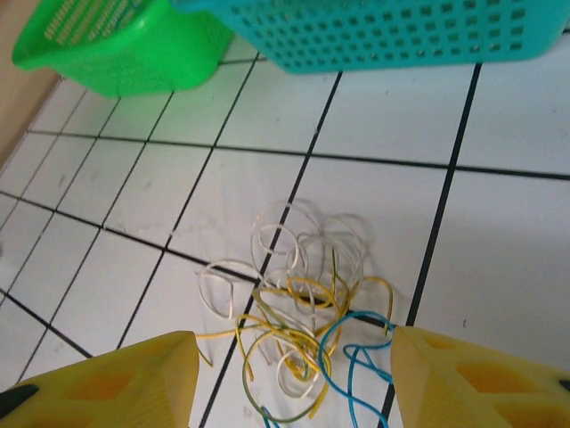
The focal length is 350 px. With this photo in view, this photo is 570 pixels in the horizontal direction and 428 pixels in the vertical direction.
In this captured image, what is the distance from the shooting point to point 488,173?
198 millimetres

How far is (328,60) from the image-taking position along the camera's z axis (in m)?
0.263

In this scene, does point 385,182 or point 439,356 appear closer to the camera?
point 439,356

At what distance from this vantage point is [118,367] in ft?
0.235

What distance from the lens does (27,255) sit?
38.8 cm

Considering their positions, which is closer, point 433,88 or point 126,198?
point 433,88

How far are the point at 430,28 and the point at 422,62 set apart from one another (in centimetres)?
3.7

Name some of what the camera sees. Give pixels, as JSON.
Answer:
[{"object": "cables", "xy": [307, 303]}]

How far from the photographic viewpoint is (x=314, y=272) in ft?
0.727

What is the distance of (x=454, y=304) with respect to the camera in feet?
0.586

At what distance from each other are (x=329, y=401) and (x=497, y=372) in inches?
5.37

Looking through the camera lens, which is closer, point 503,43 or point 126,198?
point 503,43

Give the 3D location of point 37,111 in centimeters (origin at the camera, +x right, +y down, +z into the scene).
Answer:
(-39.2, -16.9, 55.3)

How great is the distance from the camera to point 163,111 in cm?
38.2

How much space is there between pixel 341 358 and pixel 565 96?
192 millimetres

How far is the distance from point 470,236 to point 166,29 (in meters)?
0.277

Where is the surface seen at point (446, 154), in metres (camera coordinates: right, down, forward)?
(0.099, -0.038, 0.213)

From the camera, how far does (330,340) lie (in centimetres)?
19.9
